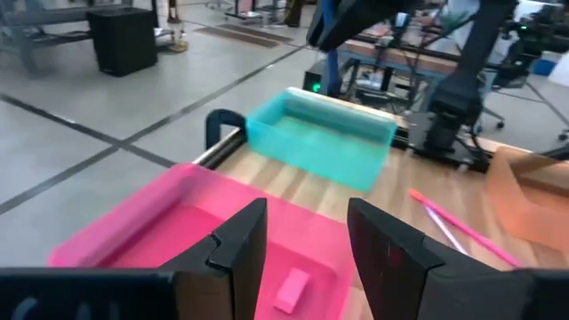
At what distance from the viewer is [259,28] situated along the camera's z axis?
5.34m

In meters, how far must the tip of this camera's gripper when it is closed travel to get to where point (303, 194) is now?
0.35

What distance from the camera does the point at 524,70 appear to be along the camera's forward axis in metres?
1.40

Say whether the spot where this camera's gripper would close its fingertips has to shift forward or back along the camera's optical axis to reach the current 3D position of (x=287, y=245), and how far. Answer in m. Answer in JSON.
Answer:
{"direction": "forward", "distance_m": 0.263}

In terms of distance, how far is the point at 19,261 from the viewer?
1226 millimetres

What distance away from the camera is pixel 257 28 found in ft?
17.47

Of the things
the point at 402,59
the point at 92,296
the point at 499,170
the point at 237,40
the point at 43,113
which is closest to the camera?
the point at 92,296

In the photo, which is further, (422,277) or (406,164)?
(406,164)

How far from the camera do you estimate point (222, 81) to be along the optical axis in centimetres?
322.5

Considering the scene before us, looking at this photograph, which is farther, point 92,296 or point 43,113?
point 43,113

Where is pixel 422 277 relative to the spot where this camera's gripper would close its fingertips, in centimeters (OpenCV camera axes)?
(1.9, 0.5, -4.9)

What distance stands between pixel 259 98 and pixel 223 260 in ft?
9.83

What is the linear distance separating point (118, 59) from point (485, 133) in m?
3.66

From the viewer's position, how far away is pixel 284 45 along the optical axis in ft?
15.81

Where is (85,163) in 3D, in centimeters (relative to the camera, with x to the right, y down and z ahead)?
(-127.1, 0.2, 180.8)

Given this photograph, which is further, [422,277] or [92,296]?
[422,277]

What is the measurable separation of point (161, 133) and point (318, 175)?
1.99 m

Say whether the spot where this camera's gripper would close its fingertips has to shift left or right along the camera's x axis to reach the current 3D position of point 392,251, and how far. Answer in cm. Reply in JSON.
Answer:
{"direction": "right", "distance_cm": 1.7}

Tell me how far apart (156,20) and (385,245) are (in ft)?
12.99

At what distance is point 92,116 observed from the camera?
2.28 m

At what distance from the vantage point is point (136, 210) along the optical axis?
34.0 cm

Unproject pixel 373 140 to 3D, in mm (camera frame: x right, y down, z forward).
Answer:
(191, -50, 631)

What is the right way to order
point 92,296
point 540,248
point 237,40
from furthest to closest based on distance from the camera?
point 237,40 → point 540,248 → point 92,296

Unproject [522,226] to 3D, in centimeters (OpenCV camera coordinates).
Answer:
(35.2, 9.5, 42.6)

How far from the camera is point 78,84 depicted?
2.73 meters

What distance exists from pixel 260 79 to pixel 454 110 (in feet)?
10.00

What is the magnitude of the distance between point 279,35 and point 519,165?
522.1cm
